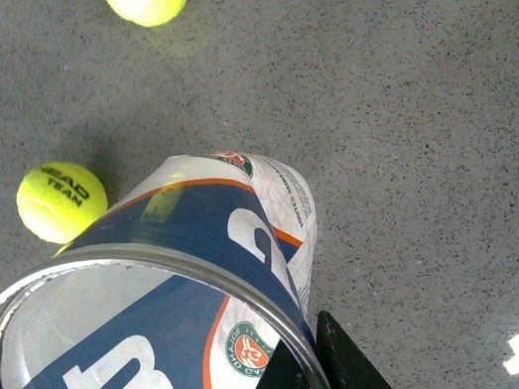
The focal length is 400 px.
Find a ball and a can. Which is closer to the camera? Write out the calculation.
Ball: at (62, 197), depth ≈ 30.2 cm
Can: at (118, 361), depth ≈ 11.8 cm
Compare the depths: 11.8 < 30.2
Answer: can
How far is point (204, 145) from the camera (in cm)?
34.0
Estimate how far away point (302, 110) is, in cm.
32.4
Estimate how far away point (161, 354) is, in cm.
12.6
